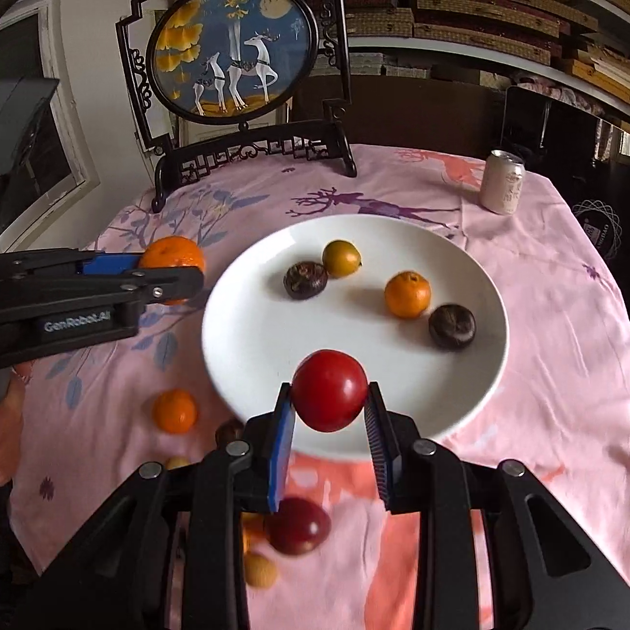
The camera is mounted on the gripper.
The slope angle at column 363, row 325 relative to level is 0 degrees.
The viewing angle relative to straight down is 41 degrees.
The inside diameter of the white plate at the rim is 24 centimetres.
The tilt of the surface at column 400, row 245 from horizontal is 32 degrees.
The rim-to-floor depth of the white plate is 3 centimetres.
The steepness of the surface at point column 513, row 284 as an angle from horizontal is 0 degrees.
